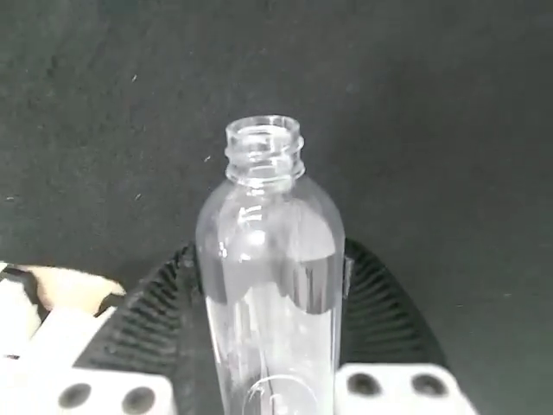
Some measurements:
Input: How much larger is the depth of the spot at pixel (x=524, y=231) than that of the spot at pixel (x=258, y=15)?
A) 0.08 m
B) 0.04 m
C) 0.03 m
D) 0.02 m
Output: B
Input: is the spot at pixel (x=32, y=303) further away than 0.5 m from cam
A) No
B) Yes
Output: A
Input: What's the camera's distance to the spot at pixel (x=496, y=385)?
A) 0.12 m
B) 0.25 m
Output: B
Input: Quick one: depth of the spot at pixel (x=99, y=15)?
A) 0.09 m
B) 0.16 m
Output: B
